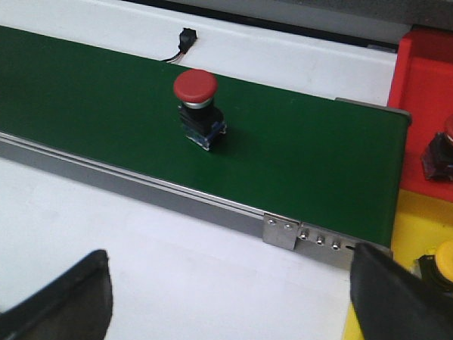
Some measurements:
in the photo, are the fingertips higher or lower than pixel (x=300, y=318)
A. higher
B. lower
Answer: A.
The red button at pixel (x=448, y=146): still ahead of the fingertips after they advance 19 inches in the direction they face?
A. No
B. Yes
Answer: A.
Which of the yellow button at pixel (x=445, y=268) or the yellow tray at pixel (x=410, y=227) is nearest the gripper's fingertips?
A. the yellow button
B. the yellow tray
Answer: A.
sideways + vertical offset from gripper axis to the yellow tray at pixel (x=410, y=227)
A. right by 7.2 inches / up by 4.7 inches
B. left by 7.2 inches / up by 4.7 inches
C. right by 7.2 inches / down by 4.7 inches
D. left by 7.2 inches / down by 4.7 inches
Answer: C.
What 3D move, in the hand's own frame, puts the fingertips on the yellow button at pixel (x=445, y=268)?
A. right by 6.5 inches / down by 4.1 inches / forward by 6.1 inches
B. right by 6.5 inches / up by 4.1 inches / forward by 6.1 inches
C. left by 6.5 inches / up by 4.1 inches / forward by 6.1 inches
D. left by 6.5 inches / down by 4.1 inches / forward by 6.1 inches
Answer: A.
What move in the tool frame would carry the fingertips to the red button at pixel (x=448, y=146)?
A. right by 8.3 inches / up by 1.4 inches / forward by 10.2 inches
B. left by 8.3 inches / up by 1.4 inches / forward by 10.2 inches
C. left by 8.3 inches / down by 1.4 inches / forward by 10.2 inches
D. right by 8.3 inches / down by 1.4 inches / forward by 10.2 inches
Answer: D.
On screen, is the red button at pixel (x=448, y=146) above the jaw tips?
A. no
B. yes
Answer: B.
